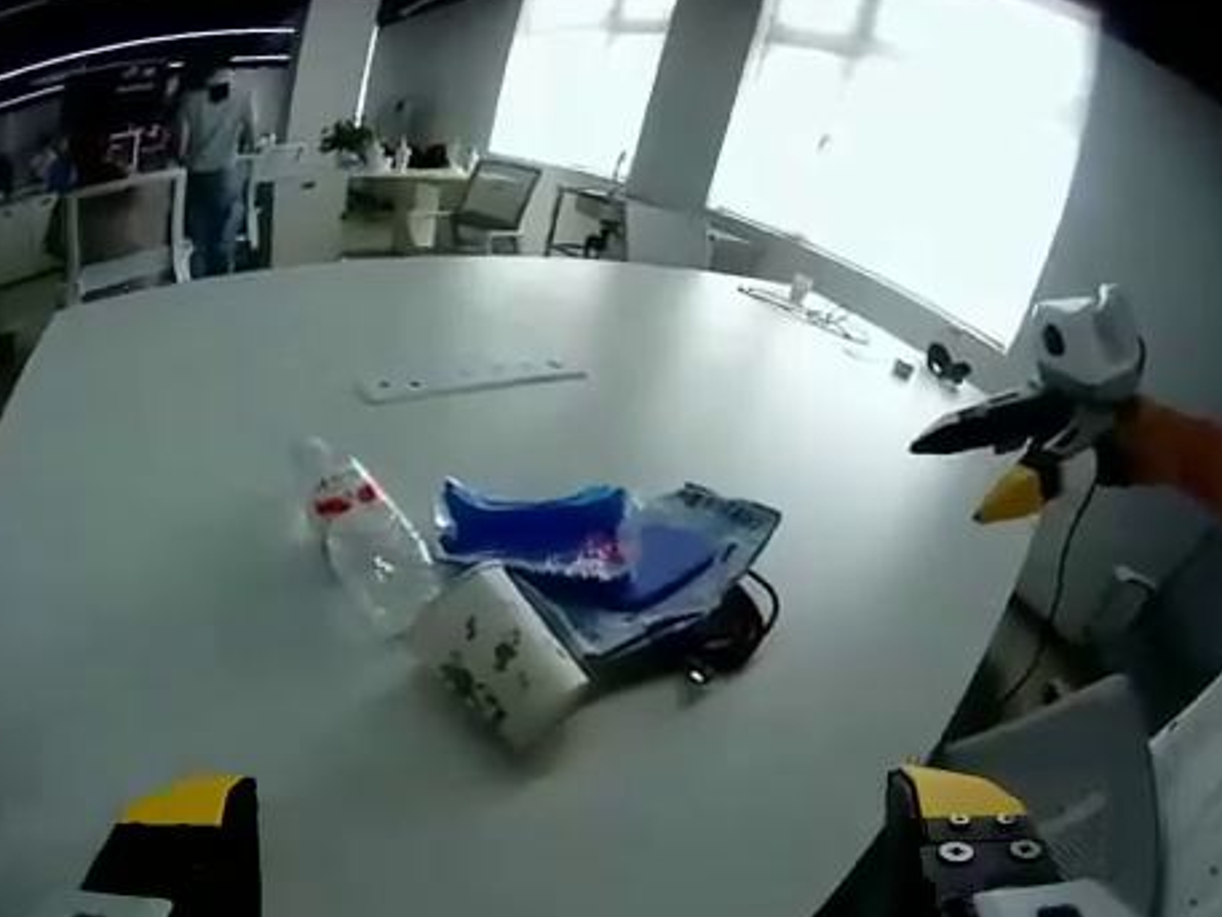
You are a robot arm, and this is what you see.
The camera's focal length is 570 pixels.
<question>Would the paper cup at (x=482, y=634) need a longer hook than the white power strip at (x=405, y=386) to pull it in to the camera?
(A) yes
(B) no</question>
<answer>(B) no</answer>
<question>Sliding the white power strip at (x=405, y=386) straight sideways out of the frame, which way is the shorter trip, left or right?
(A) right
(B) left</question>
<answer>(B) left</answer>
